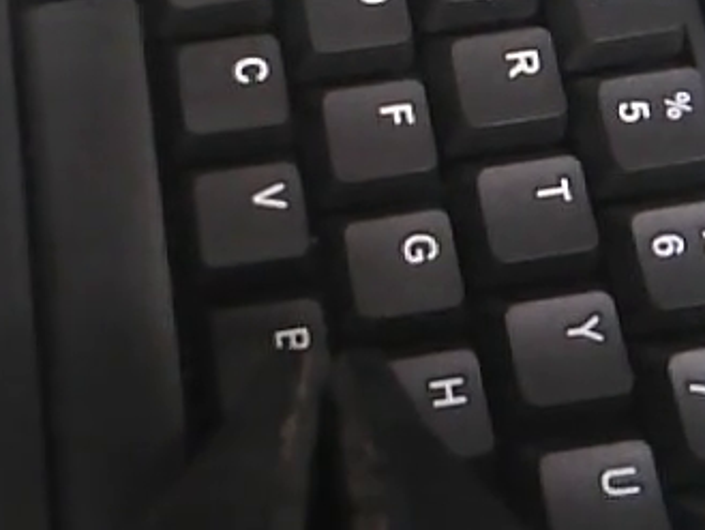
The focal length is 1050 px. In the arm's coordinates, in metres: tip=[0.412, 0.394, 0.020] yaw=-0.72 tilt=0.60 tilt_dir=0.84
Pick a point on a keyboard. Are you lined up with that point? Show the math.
Keyboard: pixel (457, 46)
Where the gripper would land if lowered vertically: (320, 480)
Error right in the picture ≈ 0.018 m
Error up in the picture ≈ 0.058 m
Picture right, in the arm's axes = (cos(yaw), sin(yaw)) = (cos(-0.72), sin(-0.72)) = (0.752, -0.659)
Picture up, in the arm's axes = (-sin(yaw), cos(yaw)) = (0.659, 0.752)
Move = error right × picture right + error up × picture up = 0.018 × (0.752, -0.659) + 0.058 × (0.659, 0.752) = (0.052, 0.032) m
Goal = tip + move = (0.412, 0.394) + (0.052, 0.032) = (0.464, 0.426) m
Length of the move = √(0.052² + 0.032²) = 0.061 m
Lined up (within 0.02 m)? 0.061 ≥ 0.02, so no
